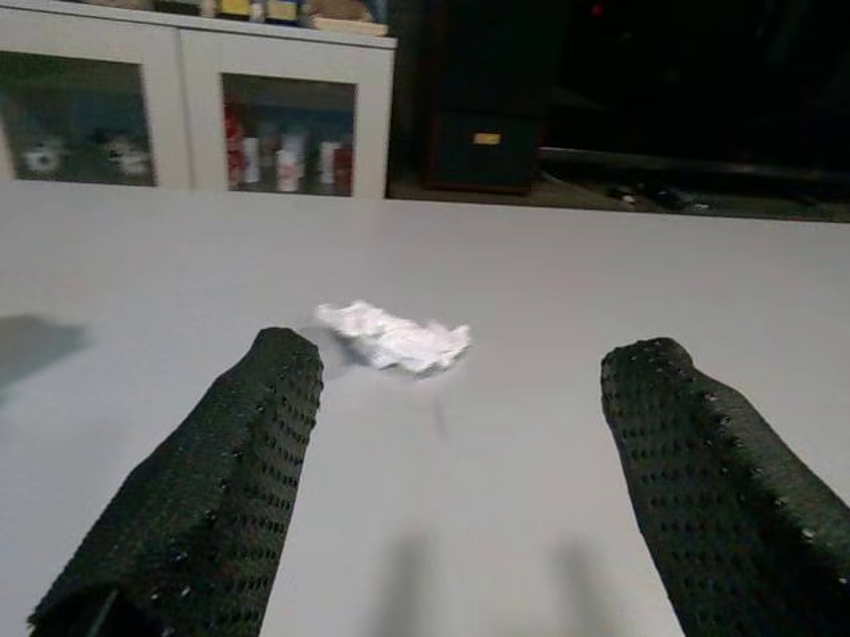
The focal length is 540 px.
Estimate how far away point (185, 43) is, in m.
0.88
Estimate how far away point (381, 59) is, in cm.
94.1
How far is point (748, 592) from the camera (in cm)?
6.2
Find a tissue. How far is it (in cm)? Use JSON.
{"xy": [395, 336], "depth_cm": 33.0}
